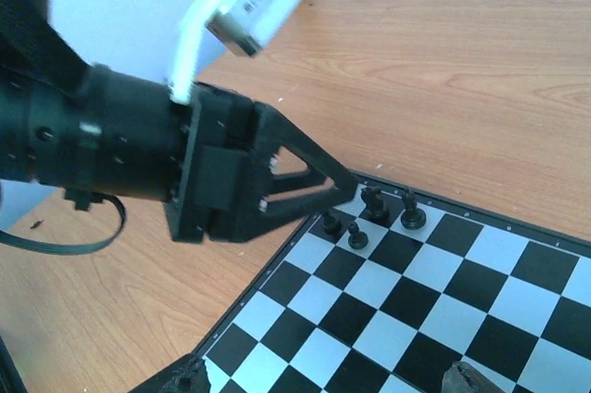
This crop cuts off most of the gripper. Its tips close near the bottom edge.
> How far is the board at [327, 359] from where the picture was taken?
About 265 mm.
> Say whether the arm needs to shift left or right to align with the small black pawn at [358, 239].
Right.
> how far till the fingertips are even with the small black pawn at [358, 239]
About 206 mm.
